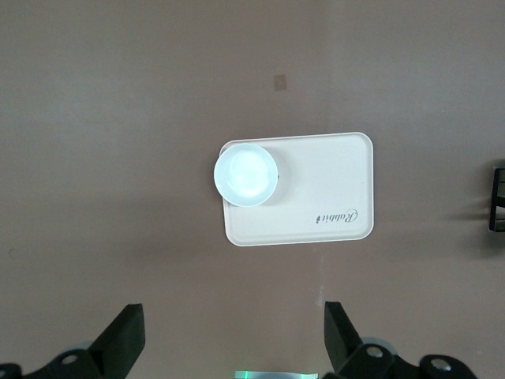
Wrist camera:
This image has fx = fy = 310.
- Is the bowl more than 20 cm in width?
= Nope.
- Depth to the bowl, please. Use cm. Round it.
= 61
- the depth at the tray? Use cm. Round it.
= 63
